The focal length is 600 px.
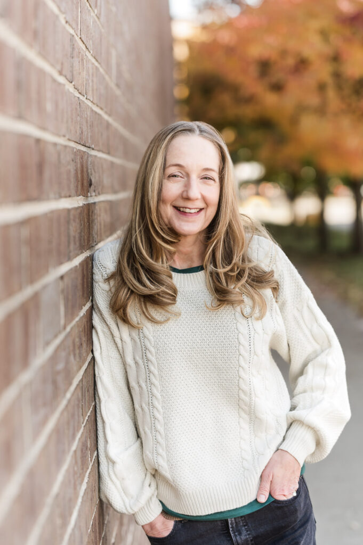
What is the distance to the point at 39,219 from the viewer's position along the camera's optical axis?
126 cm

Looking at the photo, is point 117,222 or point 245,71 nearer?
point 117,222

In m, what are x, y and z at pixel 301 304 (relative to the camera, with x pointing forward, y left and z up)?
(2.16, -0.43, -0.11)

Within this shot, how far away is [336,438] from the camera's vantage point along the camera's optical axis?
2199 mm

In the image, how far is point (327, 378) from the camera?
7.03 ft

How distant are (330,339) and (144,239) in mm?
759

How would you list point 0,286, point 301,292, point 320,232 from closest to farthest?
point 0,286 → point 301,292 → point 320,232

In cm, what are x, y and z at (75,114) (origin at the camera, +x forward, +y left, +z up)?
(175, 31, 46)

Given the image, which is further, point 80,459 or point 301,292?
point 301,292

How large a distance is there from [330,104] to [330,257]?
9.07 m

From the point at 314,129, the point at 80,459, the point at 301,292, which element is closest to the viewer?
the point at 80,459

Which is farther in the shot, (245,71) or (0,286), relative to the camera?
(245,71)

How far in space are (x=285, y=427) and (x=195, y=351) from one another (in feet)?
1.50

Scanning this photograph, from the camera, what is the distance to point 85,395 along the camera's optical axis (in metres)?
1.92

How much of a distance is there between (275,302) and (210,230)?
0.35m

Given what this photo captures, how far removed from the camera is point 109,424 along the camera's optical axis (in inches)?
82.6

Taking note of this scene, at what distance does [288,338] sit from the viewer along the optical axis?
7.27 ft

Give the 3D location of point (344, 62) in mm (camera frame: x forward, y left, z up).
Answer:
(8750, -2356, 3055)

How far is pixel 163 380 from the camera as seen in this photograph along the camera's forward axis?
6.75ft

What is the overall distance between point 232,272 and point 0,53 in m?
1.26

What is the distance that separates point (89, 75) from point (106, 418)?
117 cm

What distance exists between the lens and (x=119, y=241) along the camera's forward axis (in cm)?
226

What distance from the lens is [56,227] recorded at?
143 cm
